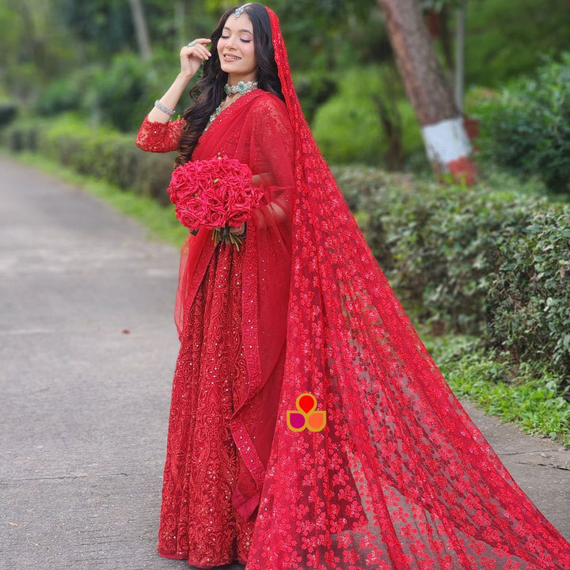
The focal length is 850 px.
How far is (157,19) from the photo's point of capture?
29141 millimetres

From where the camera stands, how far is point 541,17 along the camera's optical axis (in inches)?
649

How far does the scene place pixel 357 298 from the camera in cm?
309

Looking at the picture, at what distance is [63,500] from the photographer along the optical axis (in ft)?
12.2

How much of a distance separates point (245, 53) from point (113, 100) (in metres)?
19.6

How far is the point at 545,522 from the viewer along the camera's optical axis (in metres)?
3.05

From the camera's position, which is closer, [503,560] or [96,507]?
[503,560]

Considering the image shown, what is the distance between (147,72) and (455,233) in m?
17.7

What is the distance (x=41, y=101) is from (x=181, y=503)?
32462mm

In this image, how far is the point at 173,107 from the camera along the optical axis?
10.8 feet

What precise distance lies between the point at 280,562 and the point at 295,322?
81 centimetres

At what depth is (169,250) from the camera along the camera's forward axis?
418 inches

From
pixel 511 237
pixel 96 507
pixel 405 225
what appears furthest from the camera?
pixel 405 225

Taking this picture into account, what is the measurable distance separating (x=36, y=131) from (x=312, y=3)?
1785 centimetres

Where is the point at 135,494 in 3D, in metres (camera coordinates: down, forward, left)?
(0.93, 3.78, 0.66)

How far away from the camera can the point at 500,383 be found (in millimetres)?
4953

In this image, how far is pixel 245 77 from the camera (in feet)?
10.4

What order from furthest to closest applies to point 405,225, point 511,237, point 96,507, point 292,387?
point 405,225, point 511,237, point 96,507, point 292,387

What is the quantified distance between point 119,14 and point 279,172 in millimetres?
29385

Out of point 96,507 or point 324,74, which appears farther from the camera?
point 324,74

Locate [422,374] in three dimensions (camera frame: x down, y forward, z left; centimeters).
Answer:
(34, 319, -52)

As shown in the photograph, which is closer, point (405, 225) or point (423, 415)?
point (423, 415)

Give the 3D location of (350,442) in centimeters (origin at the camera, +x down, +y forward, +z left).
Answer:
(55, 298, -23)
